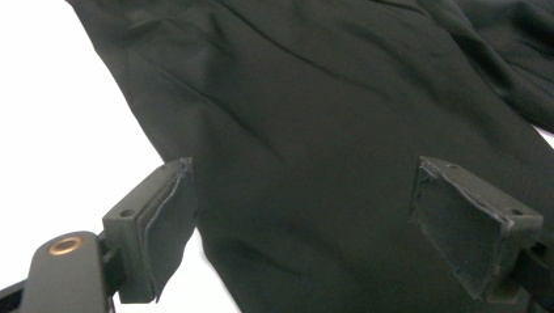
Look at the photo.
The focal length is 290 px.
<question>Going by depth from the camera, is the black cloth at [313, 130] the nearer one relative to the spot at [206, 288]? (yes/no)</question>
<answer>No.</answer>
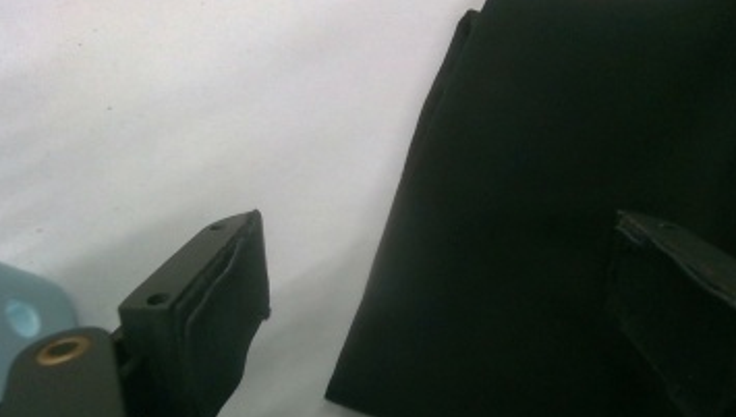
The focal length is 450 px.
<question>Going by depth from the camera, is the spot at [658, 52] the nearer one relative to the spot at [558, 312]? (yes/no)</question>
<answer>No.</answer>
